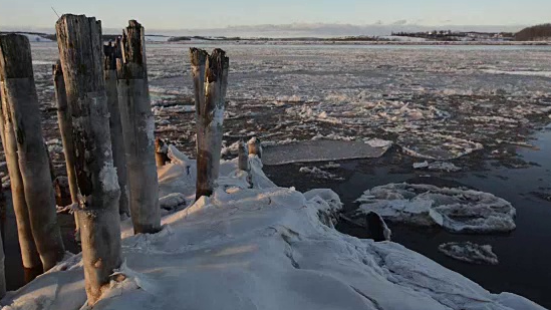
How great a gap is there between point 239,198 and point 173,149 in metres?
3.65

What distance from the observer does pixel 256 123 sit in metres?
16.1

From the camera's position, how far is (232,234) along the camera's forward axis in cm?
548

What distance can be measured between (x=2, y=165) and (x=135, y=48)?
795 centimetres

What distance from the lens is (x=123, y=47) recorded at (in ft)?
17.9

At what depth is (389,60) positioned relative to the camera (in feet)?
152

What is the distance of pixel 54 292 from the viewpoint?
15.7 feet

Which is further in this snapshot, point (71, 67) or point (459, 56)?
point (459, 56)

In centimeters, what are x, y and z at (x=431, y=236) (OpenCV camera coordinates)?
(270, 141, 782)

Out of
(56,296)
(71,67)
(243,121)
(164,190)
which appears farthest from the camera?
(243,121)

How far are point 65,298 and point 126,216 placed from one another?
8.10ft

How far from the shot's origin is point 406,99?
70.2 feet

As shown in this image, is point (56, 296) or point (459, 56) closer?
point (56, 296)

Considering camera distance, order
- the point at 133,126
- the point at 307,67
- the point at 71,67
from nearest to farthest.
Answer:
the point at 71,67 → the point at 133,126 → the point at 307,67

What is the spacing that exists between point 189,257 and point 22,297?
1739 mm

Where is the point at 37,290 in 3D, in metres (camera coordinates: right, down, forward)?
(-2.47, 1.41, 4.84)

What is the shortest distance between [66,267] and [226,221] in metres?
1.88

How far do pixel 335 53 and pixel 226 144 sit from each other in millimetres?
50121

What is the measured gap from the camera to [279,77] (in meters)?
30.5

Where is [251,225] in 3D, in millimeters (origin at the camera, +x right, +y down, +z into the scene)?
(-301, 882, 5742)

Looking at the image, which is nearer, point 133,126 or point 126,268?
point 126,268

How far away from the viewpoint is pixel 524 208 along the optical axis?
8745 mm

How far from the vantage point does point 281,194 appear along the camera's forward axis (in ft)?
23.1
